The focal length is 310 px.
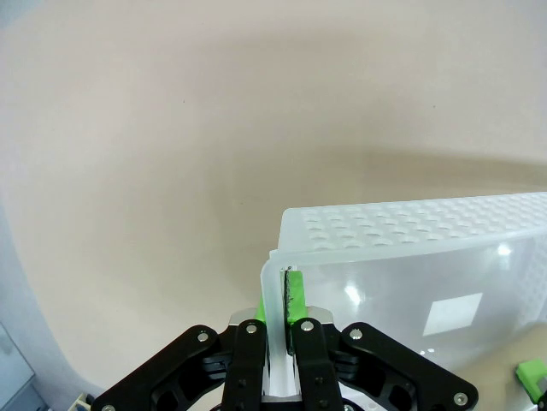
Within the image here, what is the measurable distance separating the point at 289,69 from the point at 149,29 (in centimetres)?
12.2

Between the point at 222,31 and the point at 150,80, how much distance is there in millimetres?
72

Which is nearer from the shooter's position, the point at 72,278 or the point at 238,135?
the point at 238,135

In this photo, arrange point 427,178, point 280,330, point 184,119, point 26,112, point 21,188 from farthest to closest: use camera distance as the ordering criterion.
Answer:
point 21,188
point 26,112
point 184,119
point 427,178
point 280,330

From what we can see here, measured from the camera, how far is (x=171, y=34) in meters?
0.21

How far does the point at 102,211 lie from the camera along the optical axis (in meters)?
0.28

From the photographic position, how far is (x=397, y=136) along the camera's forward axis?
201 millimetres

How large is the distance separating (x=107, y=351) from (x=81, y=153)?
290mm

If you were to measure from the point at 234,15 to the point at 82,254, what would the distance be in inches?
11.73

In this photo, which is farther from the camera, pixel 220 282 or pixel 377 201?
pixel 220 282

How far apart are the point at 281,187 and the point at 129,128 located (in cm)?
14.2

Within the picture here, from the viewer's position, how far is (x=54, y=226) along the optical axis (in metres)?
0.31

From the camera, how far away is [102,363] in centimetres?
39.4

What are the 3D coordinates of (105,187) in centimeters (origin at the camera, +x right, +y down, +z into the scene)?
(-16.2, -2.2, 26.9)

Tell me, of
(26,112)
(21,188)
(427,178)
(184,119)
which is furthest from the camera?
(21,188)

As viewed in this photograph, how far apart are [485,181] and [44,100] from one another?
0.42 metres

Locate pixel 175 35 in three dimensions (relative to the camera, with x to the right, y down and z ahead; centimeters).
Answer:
(-7.6, -13.5, 20.7)

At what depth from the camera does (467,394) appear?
62mm

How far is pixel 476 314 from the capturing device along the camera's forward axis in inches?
8.65

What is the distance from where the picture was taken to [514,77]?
0.16 metres

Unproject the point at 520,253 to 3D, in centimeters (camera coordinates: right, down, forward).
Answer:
(20.1, 3.6, 19.2)

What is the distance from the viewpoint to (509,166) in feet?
0.61
